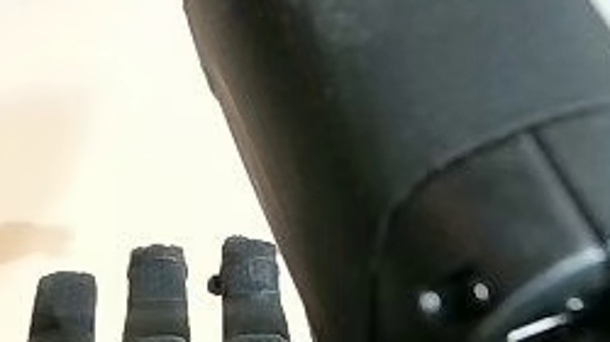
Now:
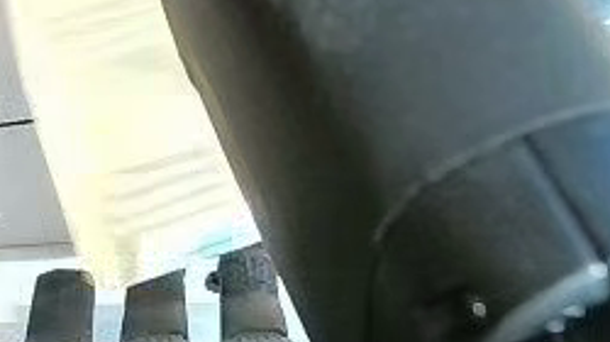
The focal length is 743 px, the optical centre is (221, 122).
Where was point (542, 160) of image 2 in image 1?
on the gripper
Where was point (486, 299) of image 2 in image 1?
on the gripper
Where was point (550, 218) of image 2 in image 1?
on the gripper
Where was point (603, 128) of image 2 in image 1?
on the gripper
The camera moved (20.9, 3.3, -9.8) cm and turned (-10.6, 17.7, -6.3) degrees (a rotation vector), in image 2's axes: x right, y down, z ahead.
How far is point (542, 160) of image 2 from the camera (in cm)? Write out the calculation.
Match in image 1: it moves with the camera, so can't triangulate
Depth ≈ 5.2 cm
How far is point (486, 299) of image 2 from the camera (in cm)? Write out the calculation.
Match in image 1: it moves with the camera, so can't triangulate
Depth ≈ 5.1 cm
